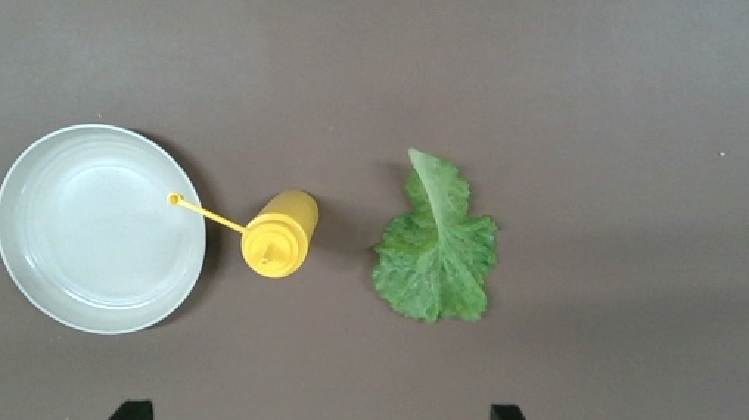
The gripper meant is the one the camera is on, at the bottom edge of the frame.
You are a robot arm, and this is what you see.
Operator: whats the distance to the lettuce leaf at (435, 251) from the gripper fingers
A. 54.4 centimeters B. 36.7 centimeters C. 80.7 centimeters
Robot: B
